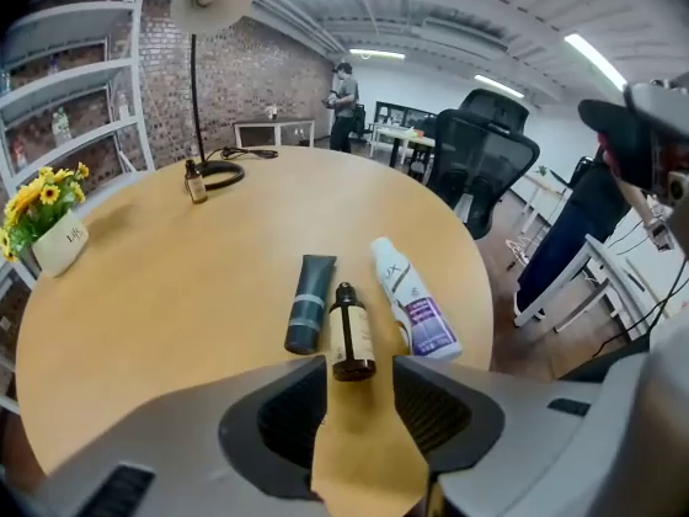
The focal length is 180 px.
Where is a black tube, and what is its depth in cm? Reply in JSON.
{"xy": [309, 305], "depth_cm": 14.7}
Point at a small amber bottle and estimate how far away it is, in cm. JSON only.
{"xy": [350, 334], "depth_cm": 12.6}
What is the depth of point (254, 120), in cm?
222.4
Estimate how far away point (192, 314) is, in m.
0.140
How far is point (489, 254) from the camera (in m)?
1.735
